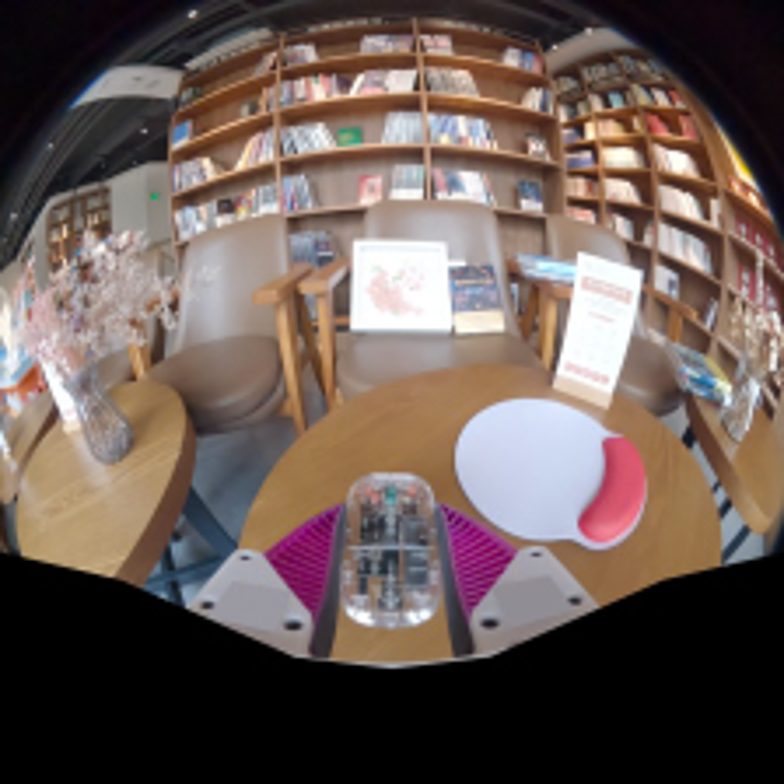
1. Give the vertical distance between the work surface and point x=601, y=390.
0.022 metres
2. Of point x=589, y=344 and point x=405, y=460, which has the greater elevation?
point x=589, y=344
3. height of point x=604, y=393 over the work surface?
0.019 metres
